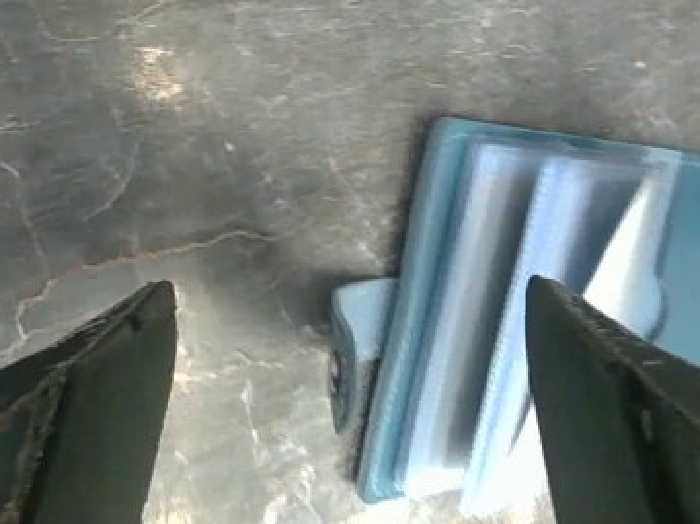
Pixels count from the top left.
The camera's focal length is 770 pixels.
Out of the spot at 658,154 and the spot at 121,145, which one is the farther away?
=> The spot at 658,154.
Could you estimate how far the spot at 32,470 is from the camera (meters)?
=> 0.086 meters.
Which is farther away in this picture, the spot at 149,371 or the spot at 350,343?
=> The spot at 350,343.
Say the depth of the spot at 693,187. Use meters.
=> 0.244 meters.
